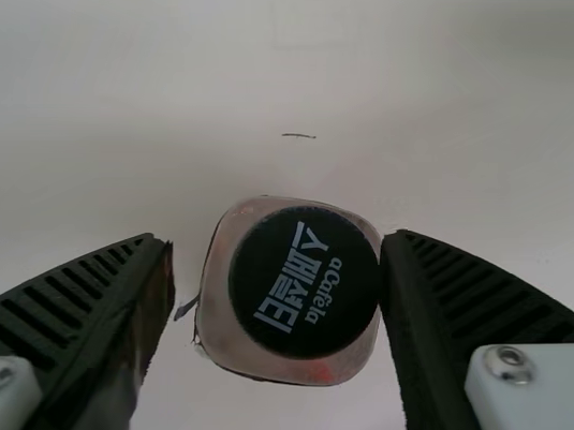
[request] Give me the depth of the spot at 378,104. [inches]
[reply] Somewhere near 11.6 inches.
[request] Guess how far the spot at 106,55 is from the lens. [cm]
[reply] Its depth is about 29.0 centimeters.
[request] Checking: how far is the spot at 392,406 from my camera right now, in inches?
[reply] 10.1 inches, roughly.
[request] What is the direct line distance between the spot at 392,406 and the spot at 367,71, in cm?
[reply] It's about 22.7 centimeters.
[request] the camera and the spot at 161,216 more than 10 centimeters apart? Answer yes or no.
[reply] Yes.
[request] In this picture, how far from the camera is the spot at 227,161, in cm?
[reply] Roughly 28.0 centimeters from the viewpoint.
